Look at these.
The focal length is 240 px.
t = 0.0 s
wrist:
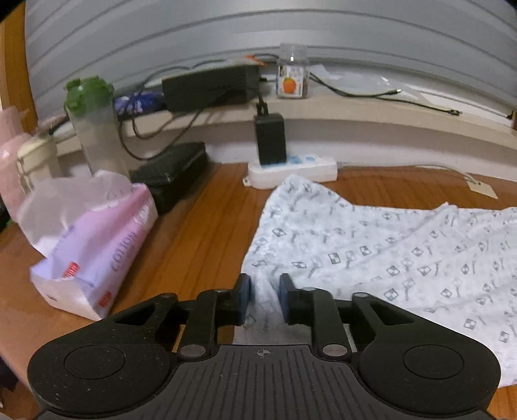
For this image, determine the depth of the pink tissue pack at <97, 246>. 18.2 cm
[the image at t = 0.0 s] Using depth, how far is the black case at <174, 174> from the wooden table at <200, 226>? 7.5 cm
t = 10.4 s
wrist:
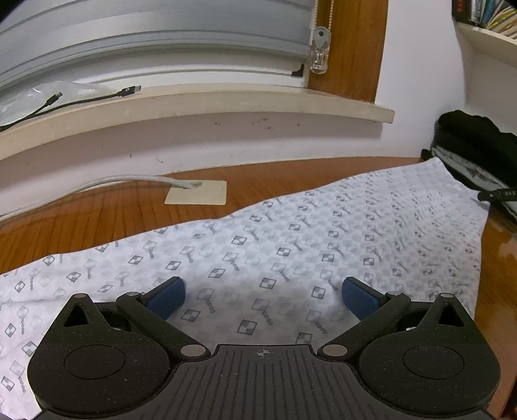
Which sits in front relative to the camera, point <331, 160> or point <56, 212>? point <56, 212>
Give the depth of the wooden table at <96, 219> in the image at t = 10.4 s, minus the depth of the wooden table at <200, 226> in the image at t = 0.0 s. -7.0 cm
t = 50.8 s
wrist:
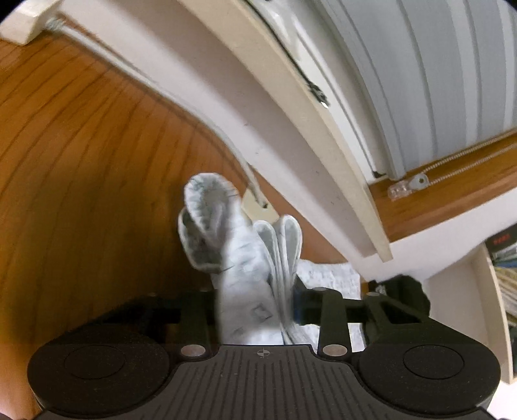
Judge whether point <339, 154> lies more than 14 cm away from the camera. yep
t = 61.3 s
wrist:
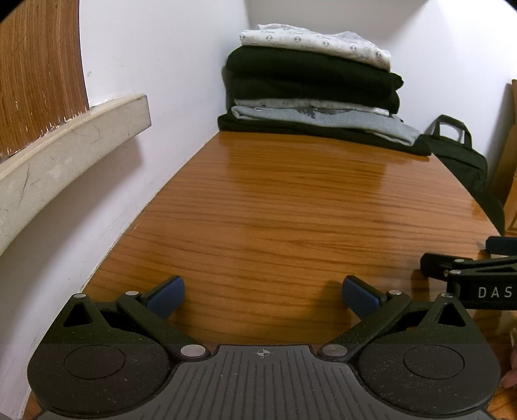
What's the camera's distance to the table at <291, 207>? 22.9 cm
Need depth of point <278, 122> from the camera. 39.7 cm
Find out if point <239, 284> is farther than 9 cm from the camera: yep
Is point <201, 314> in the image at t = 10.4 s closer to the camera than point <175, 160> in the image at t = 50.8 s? yep
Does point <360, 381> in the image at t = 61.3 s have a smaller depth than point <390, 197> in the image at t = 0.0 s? yep
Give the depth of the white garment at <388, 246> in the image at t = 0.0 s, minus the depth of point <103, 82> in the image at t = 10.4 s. -6.5 cm
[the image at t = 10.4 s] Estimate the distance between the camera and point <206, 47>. 28.4 cm
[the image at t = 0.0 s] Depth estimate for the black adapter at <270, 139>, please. 30.7 cm
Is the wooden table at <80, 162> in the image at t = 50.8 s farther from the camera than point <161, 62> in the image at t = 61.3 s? nope
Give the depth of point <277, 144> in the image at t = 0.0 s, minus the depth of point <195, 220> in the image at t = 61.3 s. 10.0 cm
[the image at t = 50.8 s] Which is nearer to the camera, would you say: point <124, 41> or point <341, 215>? point <124, 41>
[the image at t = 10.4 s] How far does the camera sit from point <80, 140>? 21.5 cm
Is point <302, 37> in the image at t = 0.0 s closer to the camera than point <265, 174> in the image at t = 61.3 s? nope
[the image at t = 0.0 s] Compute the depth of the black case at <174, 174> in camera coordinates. 28.6 cm
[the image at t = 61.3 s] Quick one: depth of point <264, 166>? 29.5 cm
